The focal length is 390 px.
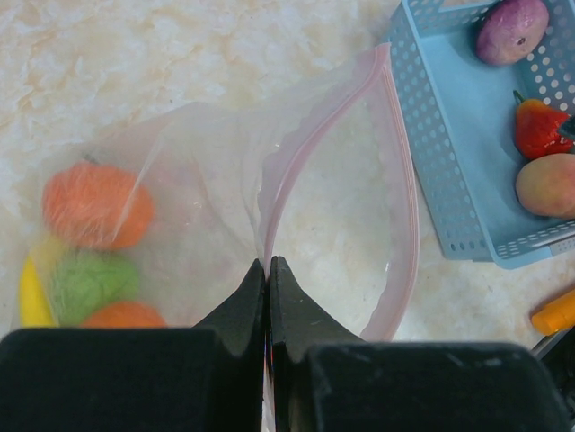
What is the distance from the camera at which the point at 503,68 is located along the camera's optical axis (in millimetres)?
508

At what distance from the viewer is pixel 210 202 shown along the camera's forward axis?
1.274ft

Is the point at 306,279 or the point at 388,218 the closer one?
the point at 306,279

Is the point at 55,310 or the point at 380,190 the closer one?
the point at 55,310

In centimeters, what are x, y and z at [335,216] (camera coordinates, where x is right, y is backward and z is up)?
(5.2, -42.7, 0.0)

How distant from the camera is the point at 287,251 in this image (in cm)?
40.9

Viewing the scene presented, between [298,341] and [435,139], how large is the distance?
384 millimetres

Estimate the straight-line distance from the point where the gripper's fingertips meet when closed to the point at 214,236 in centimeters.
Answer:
24.5

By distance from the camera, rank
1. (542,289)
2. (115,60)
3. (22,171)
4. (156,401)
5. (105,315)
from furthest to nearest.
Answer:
(542,289) > (115,60) > (22,171) > (105,315) > (156,401)

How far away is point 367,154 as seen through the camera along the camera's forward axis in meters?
0.448

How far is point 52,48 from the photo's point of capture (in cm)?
38.3

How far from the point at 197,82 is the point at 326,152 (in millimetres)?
160

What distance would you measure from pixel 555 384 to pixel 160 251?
0.459m

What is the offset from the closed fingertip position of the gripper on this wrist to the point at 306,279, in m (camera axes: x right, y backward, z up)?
(0.026, -0.260, -0.047)

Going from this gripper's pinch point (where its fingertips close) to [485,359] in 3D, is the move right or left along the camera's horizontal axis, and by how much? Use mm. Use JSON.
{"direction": "right", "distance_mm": 23}

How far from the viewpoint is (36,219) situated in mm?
356

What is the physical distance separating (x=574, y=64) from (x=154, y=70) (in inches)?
18.55

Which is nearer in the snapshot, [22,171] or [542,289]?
[22,171]

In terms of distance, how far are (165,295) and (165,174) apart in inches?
4.68

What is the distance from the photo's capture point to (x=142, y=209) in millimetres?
359

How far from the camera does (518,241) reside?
441mm

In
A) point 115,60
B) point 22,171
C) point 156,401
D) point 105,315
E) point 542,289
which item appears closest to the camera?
point 156,401

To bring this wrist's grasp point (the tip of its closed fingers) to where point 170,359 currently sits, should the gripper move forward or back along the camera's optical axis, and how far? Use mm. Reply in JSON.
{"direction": "back", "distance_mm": 117}

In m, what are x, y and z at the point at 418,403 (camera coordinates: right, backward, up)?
(0.010, -0.030, -0.015)

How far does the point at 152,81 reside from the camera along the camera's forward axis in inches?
15.83

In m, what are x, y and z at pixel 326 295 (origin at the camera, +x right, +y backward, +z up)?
(0.040, -0.412, -0.084)

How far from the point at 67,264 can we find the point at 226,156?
18.3cm
